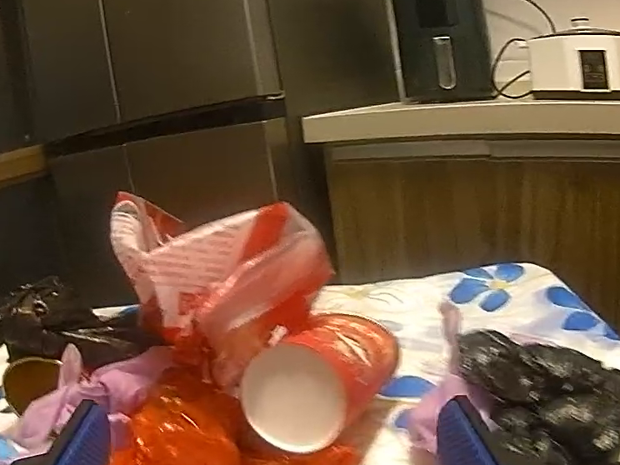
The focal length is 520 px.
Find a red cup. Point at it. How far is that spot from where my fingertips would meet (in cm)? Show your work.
Where the fingertips would meet: at (274, 420), depth: about 12.9 cm
Red cup: at (307, 385), depth: about 22.8 cm
Ahead = object depth - fingertip depth = 22.8 - 12.9 = 9.9 cm
Right of the fingertips: about 1.6 cm
Down from the fingertips: about 1.2 cm
Distance = sqrt(ahead^2 + right^2 + down^2) = sqrt(9.9^2 + 1.6^2 + 1.2^2) = 10.1 cm
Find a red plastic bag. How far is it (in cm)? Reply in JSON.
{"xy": [215, 287], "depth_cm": 22.0}
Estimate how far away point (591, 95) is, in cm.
82.0
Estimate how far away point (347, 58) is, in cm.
108.8
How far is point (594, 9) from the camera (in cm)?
97.4
